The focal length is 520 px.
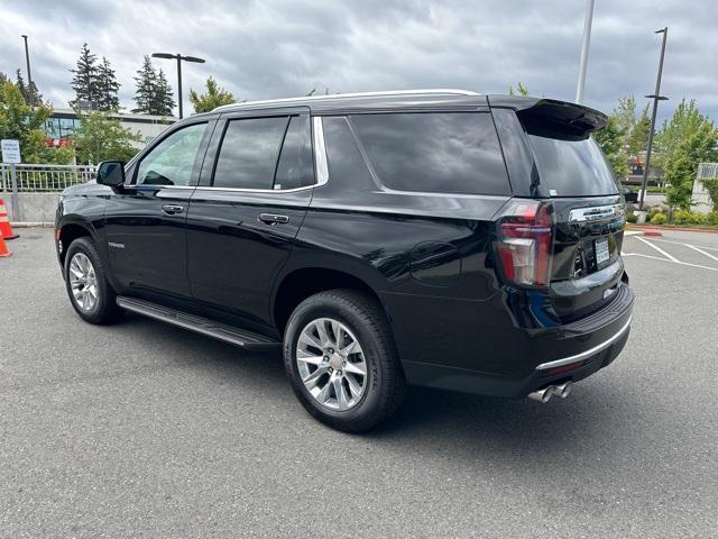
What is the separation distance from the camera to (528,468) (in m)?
2.82

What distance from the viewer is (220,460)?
9.13 ft

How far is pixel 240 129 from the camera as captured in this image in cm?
370

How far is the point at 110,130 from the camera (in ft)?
78.8

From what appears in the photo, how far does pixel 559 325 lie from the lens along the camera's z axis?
8.31ft

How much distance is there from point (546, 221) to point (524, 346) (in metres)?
0.60

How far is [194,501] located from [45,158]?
19500 mm

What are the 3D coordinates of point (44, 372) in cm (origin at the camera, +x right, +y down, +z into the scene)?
(-234, 76, 385)

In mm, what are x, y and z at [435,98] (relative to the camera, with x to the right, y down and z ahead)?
(423, -942, 2852)

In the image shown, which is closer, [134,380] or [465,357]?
[465,357]

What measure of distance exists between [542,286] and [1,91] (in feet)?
80.7

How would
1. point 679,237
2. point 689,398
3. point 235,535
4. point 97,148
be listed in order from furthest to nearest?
point 97,148 > point 679,237 > point 689,398 > point 235,535

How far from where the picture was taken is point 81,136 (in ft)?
78.7

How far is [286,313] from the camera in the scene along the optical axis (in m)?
3.48

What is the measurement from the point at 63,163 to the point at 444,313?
20.1 metres

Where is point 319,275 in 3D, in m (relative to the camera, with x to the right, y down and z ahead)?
(-0.25, 0.04, 3.21)

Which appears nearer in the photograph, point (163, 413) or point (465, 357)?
point (465, 357)

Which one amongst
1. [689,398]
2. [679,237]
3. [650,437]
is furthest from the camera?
[679,237]

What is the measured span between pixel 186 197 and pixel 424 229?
2016 millimetres

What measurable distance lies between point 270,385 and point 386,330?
1.32 metres

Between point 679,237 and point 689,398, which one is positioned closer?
point 689,398

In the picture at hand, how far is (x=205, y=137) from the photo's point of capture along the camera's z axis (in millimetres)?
3906

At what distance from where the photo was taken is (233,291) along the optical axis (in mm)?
3572
